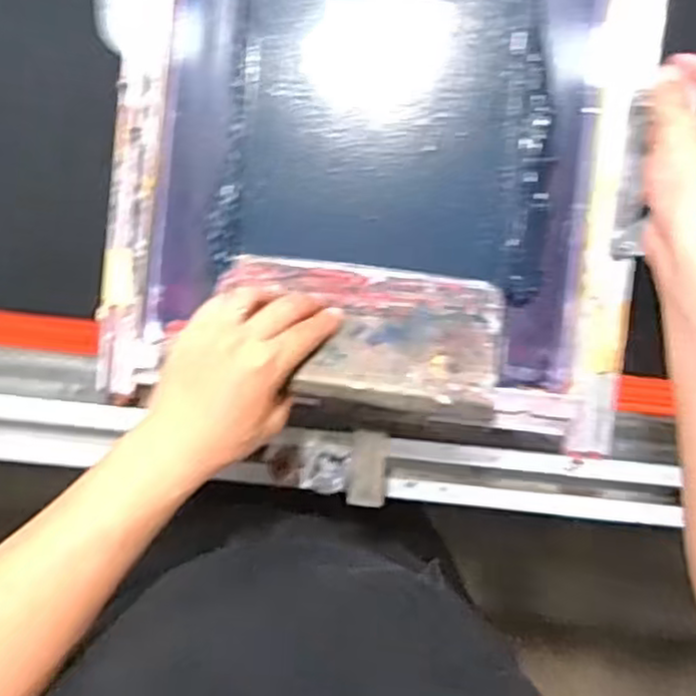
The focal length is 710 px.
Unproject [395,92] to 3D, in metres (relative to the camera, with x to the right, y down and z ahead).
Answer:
(0.037, -0.208, 0.570)

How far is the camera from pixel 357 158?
1.900 feet

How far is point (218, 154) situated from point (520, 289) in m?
0.265

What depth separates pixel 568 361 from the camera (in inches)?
22.25

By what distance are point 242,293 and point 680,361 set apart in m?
0.274

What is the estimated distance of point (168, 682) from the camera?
0.347 metres

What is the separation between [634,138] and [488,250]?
12.8cm

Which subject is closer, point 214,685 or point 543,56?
point 214,685

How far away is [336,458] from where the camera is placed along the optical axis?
0.585 metres

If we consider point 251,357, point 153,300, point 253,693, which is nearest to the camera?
point 253,693

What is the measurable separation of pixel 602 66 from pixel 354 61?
18.6 centimetres

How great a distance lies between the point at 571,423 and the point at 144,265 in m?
0.353

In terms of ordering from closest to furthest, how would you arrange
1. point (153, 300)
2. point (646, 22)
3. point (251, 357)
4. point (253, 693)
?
point (253, 693) → point (251, 357) → point (646, 22) → point (153, 300)

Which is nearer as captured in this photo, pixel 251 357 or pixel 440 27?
pixel 251 357

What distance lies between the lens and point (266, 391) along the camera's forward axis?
457mm

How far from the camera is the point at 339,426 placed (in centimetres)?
57.9

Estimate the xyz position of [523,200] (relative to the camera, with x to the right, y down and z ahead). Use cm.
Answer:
(13.1, -11.6, 55.7)

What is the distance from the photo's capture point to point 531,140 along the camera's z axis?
1.811 feet

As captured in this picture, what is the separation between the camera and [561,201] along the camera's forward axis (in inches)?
22.07

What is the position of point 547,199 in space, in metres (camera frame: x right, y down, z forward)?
(0.149, -0.116, 0.555)

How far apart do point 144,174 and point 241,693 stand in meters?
0.391

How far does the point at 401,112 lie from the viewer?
1.877 feet
